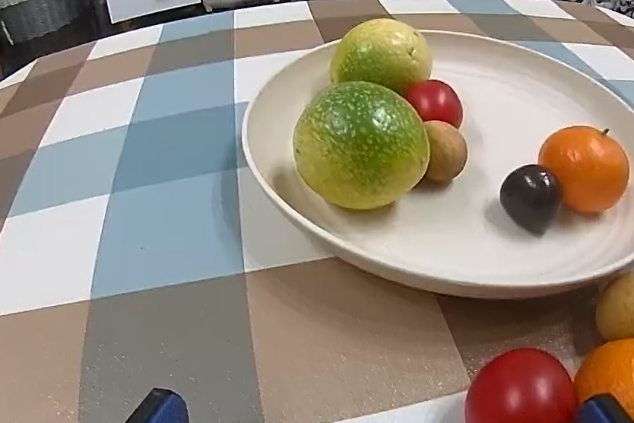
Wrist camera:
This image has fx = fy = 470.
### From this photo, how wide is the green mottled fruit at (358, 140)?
2.2 inches

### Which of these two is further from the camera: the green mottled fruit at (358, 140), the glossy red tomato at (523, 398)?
the green mottled fruit

